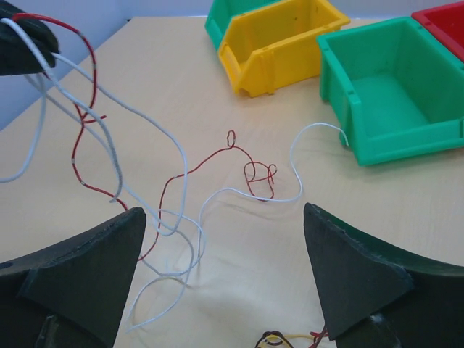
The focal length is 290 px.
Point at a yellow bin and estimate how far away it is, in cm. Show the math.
Pixel: (268, 52)
Edge pixels: (223, 65), (350, 21)
Size in pixels = √((350 − 223)² + (65 − 21)²) = 134 px
Physical size ≈ 19.3 cm
Distance from the camera = focal length × physical size / size in pixels = 290 × 19.3 / 134 = 41.8 cm
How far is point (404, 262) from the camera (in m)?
0.07
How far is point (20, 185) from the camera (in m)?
0.45
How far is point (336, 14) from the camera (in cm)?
39.9
